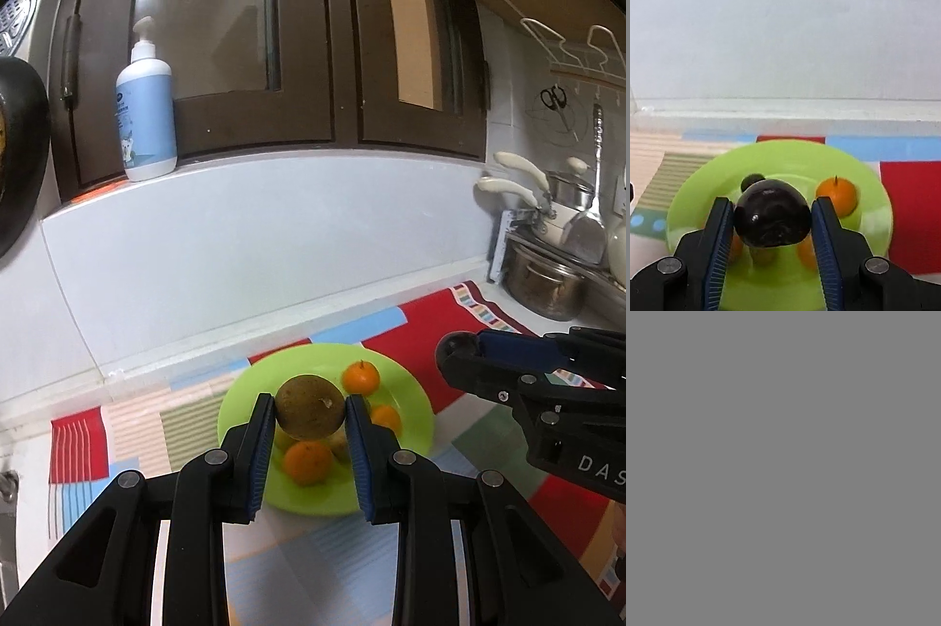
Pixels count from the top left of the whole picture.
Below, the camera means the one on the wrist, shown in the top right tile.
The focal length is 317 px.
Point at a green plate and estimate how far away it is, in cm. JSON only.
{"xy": [798, 158], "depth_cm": 35.7}
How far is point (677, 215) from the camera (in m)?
0.296
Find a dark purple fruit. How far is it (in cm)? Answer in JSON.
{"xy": [772, 214], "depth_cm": 11.0}
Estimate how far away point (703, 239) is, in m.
0.089
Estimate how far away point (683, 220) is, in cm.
29.1
